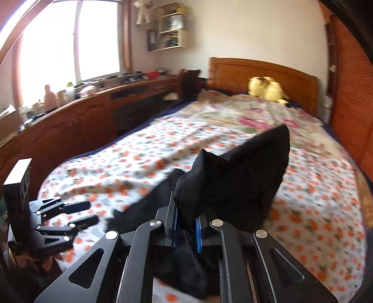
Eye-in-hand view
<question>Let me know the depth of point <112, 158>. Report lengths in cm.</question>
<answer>51.1 cm</answer>
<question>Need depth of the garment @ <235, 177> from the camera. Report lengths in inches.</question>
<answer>5.5 in</answer>
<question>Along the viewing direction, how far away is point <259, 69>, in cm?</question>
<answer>134.7 cm</answer>
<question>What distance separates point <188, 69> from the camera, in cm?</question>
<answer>184.3 cm</answer>
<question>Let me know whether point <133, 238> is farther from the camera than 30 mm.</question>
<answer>yep</answer>
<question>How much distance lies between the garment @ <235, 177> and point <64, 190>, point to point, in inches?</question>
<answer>19.1 in</answer>
